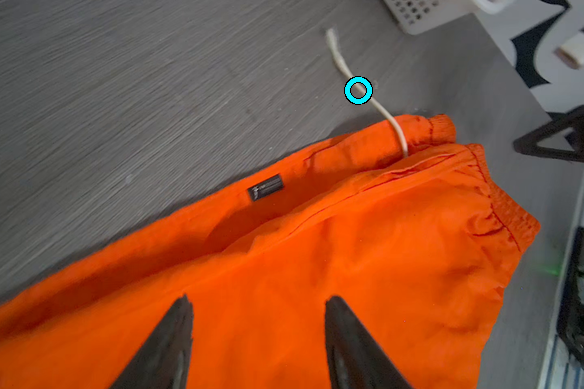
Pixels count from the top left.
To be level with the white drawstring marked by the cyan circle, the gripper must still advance 28.4 cm.
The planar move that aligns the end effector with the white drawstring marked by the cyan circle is 13.6 cm right and 0.5 cm up.
